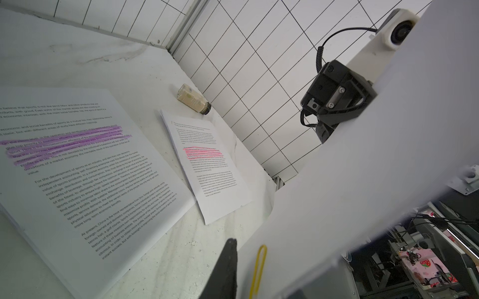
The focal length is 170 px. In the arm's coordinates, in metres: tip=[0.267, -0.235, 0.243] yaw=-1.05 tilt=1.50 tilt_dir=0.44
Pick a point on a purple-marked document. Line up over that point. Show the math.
Purple-marked document: pixel (93, 195)
Going straight down, the gripper lands: below the picture
Offset right in the picture ≈ -0.095 m
Offset up in the picture ≈ 0.119 m
Picture right, in the arm's axes = (cos(yaw), sin(yaw)) = (cos(-1.05), sin(-1.05)) = (0.498, -0.867)
Picture up, in the arm's axes = (-sin(yaw), cos(yaw)) = (0.867, 0.498)
Move = offset right · picture right + offset up · picture up = -0.095 · (0.498, -0.867) + 0.119 · (0.867, 0.498) = (0.056, 0.142) m
Goal = tip + move = (0.267, -0.235) + (0.056, 0.142) = (0.323, -0.093) m
Length of the move = √(0.056² + 0.142²) = 0.153 m
Lined up already (within 0.02 m)? 0.153 ≥ 0.02, so no
